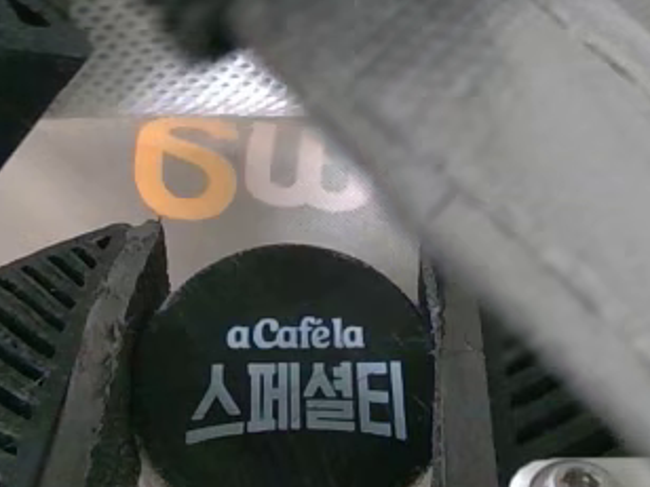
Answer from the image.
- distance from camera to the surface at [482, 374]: 8.6 cm
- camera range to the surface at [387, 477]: 9.9 cm
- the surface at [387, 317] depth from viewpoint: 10.3 cm
